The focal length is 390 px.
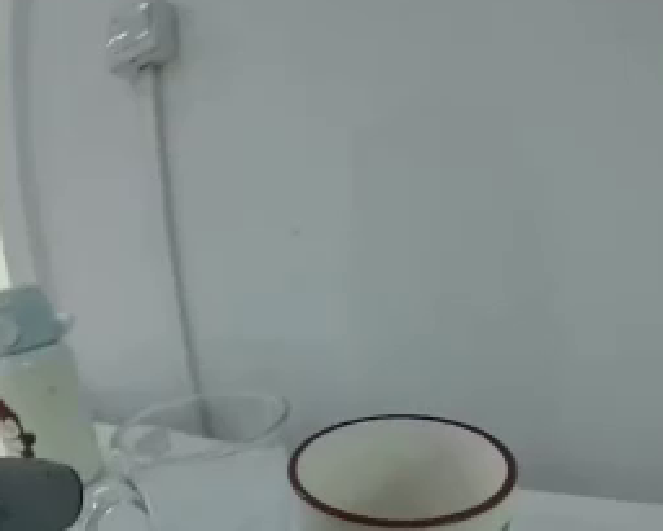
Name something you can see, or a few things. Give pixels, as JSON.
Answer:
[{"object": "glass mug", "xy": [195, 493]}]

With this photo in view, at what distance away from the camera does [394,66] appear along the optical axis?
0.403m

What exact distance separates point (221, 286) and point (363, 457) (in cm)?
37.4

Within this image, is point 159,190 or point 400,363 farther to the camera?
point 159,190

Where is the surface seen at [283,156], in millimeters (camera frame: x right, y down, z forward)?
(-50, -119, 444)

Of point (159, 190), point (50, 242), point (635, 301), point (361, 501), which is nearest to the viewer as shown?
point (361, 501)

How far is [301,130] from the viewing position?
1.432 feet

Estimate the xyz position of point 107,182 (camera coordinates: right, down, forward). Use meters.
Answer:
(-0.309, -0.134, 0.529)

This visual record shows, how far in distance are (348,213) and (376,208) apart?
0.030 meters

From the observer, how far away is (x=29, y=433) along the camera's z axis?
0.241m

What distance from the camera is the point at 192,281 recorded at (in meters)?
0.490

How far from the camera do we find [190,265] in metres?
0.491

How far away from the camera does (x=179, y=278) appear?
19.53 inches

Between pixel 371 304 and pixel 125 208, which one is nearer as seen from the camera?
pixel 371 304

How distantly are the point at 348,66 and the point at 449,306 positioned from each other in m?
0.265

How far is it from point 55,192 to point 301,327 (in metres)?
0.465

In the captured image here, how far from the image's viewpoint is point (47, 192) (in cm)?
57.4

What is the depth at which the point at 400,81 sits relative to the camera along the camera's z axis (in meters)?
0.401
